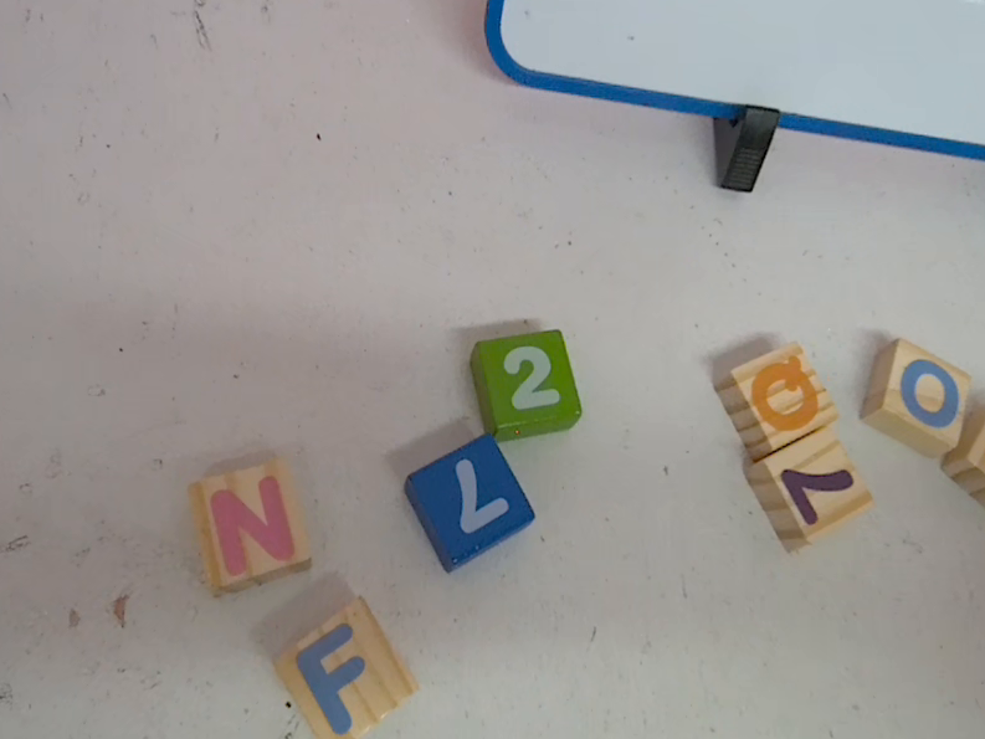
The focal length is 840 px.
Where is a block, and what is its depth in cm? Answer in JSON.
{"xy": [524, 383], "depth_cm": 26.8}
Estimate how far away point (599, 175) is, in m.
0.318
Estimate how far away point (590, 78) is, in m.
0.305
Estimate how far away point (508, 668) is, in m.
0.251
